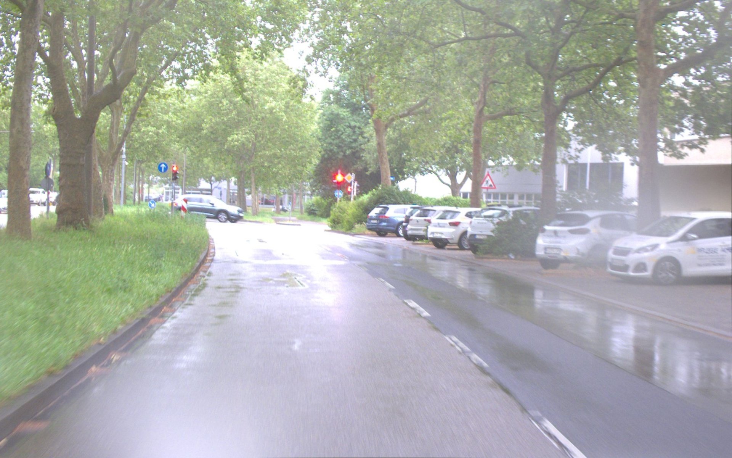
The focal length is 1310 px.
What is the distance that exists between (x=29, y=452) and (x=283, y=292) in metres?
12.2

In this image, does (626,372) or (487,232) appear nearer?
(626,372)

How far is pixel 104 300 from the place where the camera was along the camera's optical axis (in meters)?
14.3

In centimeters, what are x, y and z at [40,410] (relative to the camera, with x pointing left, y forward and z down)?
(222, 898, 127)

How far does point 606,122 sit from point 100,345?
3281 cm

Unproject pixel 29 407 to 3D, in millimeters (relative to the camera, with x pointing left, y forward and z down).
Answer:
(2250, 8792, 1220)

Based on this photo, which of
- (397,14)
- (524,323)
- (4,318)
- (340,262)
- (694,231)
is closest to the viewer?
(4,318)

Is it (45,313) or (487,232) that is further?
(487,232)

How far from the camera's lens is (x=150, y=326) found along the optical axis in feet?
48.7

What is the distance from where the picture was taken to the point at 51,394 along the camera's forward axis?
30.7ft

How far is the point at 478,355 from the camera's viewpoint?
42.5 ft

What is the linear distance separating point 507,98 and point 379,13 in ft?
36.2

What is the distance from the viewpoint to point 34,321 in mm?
11521

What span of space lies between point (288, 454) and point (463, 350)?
587cm

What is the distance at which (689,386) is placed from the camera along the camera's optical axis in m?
11.3

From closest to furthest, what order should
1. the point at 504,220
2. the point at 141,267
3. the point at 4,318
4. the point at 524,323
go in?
the point at 4,318 → the point at 524,323 → the point at 141,267 → the point at 504,220

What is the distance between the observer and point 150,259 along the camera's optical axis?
20480 millimetres

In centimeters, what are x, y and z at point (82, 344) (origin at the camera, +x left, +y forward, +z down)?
(248, 1156, 105)

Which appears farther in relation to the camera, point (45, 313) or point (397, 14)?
point (397, 14)

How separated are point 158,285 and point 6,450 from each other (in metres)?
9.00

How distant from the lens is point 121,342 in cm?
1272

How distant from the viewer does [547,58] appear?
38.6m

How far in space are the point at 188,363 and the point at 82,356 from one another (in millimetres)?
1448
